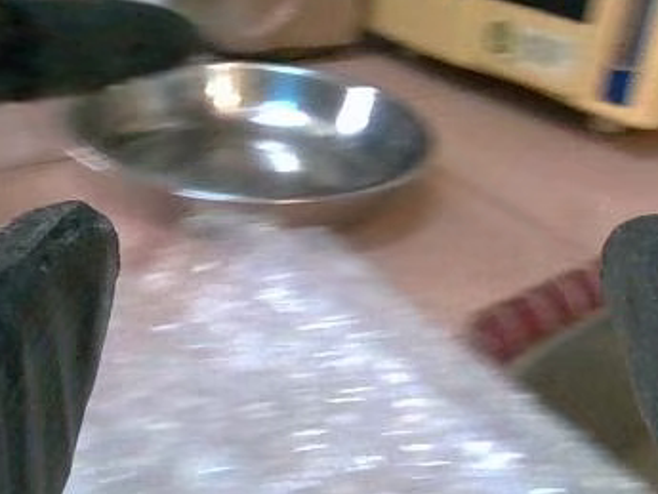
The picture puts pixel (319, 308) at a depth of 196 millimetres.
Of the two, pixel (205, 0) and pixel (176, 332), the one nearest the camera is pixel (176, 332).
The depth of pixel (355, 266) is 210 millimetres.
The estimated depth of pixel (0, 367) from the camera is 66 millimetres.
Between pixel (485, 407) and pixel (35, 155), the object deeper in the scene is pixel (35, 155).
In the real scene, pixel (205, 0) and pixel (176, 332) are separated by 340 millimetres, point to point.
